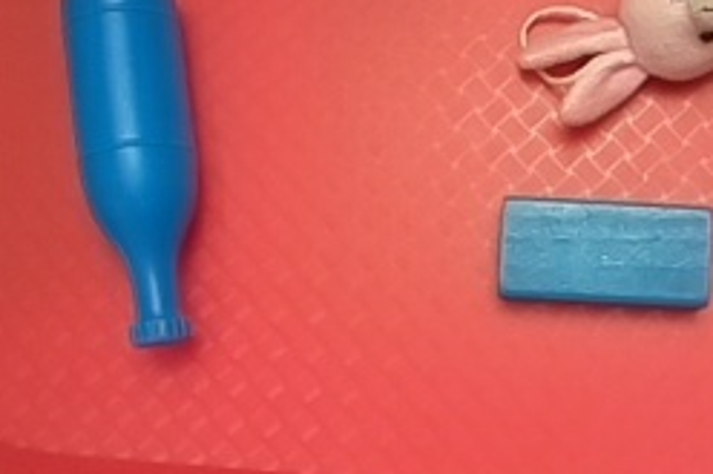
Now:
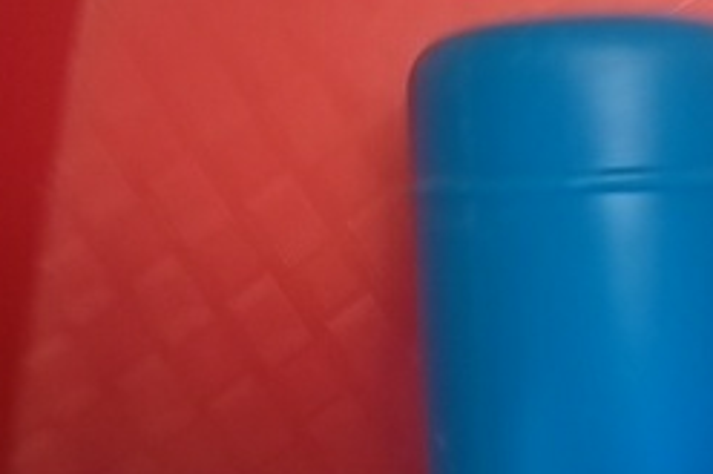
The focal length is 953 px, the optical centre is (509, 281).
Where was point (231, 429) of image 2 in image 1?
[19, 155]
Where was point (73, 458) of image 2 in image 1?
out of view
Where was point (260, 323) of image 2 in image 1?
[28, 114]
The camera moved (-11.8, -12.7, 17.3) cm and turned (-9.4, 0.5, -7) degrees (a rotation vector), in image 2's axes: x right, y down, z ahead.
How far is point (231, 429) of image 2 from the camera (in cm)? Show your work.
In image 1: (19, 155)
Lens distortion: too large to triangulate
Depth ≈ 11.6 cm
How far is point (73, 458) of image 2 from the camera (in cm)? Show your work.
In image 1: out of view, so can't triangulate
Depth ≈ 11.7 cm
